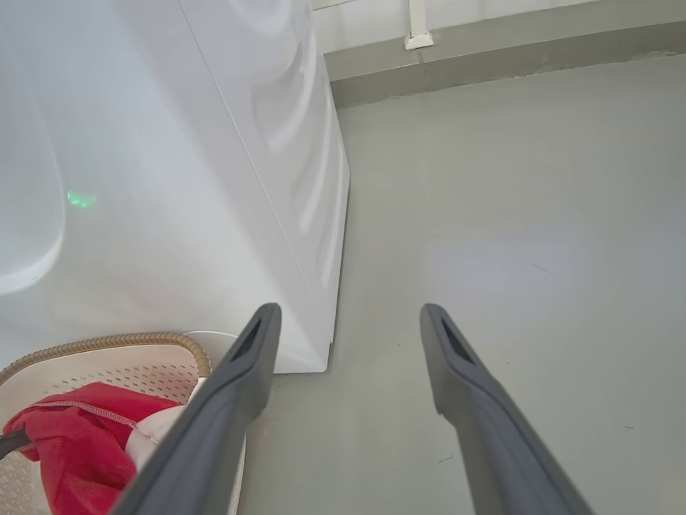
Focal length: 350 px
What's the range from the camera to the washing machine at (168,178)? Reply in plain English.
The washing machine at (168,178) is at a depth of 22.6 cm.
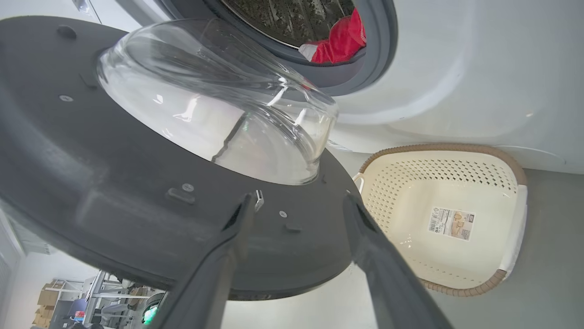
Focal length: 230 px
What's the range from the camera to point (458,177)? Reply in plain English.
Point (458,177) is at a depth of 44.3 cm.
